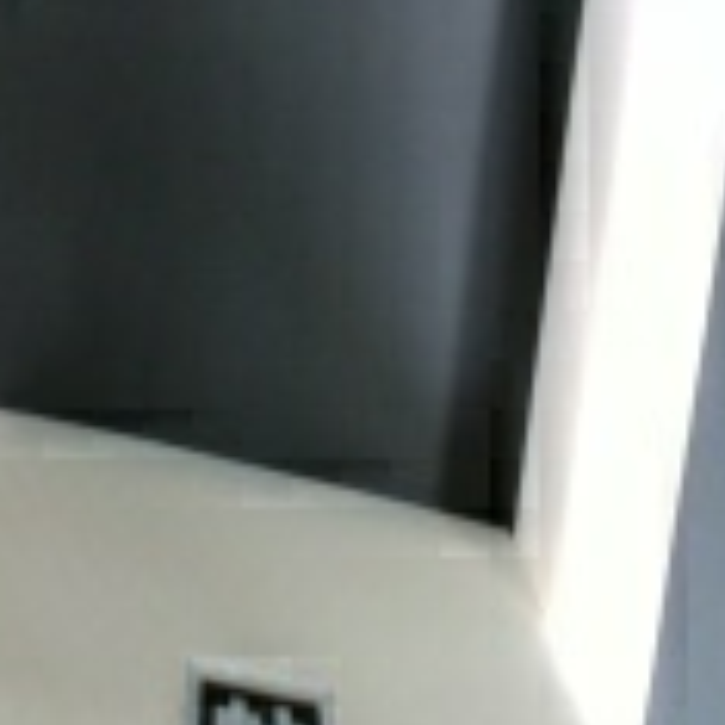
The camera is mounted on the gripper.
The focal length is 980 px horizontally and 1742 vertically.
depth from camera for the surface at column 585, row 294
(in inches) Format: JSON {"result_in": 7.9}
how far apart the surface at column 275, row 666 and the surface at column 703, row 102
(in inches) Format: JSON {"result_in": 3.9}
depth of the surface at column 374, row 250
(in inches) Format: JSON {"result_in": 8.6}
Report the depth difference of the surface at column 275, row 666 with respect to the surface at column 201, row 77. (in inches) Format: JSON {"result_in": -1.5}
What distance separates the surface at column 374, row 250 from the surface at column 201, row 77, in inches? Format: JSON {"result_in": 1.7}
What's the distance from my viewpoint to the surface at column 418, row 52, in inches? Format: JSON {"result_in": 8.4}
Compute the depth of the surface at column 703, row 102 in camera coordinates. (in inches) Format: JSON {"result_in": 7.5}
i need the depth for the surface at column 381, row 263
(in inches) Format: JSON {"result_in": 8.6}
